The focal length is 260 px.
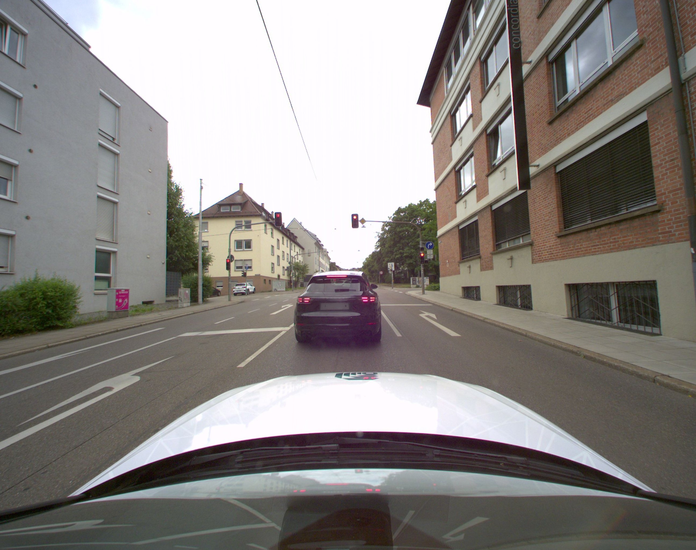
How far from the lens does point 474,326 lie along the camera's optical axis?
7.70 meters

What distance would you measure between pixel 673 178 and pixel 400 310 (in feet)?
27.1

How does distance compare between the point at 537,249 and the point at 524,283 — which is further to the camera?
the point at 524,283

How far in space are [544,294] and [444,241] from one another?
1028 cm

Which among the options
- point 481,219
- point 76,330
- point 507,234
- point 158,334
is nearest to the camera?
point 158,334

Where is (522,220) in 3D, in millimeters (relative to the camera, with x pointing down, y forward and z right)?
(-2026, 10166, 6624)

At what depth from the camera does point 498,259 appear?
11608 millimetres

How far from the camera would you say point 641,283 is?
582 centimetres

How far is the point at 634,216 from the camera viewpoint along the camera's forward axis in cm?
596

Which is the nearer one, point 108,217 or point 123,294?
point 123,294

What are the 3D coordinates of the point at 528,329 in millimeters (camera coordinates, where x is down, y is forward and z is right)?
(1414, 6612, 4464)

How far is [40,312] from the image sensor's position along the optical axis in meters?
8.51

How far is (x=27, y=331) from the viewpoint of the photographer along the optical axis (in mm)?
8363

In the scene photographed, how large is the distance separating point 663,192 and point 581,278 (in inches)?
107

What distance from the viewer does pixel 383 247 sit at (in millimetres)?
46829

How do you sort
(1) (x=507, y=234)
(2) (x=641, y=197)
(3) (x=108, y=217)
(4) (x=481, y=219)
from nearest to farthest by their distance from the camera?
1. (2) (x=641, y=197)
2. (1) (x=507, y=234)
3. (4) (x=481, y=219)
4. (3) (x=108, y=217)

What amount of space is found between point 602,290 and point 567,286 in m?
1.14

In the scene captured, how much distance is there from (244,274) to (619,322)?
31148 millimetres

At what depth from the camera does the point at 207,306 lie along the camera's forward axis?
1572cm

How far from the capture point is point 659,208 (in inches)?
216

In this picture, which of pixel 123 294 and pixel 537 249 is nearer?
pixel 537 249

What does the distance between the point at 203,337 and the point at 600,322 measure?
10653 mm

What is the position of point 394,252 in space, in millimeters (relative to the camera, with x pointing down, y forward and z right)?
(-3406, 43777, 6991)
